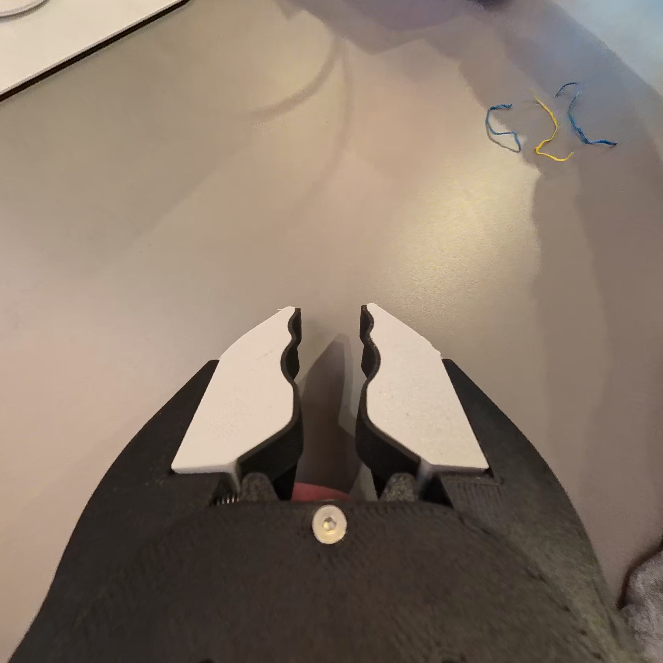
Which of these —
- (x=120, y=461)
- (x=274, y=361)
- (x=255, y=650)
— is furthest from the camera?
(x=274, y=361)

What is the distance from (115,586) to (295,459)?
0.042m

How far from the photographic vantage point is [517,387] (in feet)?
0.527

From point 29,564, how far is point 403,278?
21.8cm

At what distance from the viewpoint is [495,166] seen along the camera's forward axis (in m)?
0.203

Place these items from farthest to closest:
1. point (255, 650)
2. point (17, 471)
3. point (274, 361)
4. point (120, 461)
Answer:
point (17, 471), point (274, 361), point (120, 461), point (255, 650)

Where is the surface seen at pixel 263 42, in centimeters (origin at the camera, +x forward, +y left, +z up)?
(20.6, 5.0, 21.4)

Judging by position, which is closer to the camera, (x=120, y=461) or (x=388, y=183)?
(x=120, y=461)

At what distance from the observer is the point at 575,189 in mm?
206

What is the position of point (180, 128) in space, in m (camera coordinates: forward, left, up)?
(0.178, 0.096, 0.129)

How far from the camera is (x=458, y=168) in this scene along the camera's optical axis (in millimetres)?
198

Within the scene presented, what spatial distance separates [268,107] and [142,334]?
6.75 inches

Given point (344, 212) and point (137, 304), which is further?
point (344, 212)

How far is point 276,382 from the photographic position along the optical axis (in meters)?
0.083

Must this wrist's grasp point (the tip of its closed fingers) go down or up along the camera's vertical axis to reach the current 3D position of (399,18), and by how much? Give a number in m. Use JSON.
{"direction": "up", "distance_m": 0.250}

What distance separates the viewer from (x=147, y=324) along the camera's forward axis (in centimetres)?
14.4

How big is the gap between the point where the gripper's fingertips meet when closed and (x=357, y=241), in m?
0.056

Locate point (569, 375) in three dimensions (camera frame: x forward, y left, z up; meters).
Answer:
(0.167, -0.143, -0.026)

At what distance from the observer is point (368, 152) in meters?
0.191

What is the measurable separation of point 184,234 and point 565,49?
36.4cm

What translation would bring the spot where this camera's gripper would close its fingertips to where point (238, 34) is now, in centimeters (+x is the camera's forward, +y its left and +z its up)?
(6.2, 6.9, 20.8)

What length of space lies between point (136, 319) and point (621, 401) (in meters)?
0.279

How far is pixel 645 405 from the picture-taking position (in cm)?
16.7

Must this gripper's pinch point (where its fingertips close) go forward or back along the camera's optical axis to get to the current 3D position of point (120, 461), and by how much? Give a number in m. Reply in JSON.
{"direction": "back", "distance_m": 0.080}

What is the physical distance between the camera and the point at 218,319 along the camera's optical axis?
0.490 feet

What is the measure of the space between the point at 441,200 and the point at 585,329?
12.4cm

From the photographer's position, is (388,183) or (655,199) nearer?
(388,183)
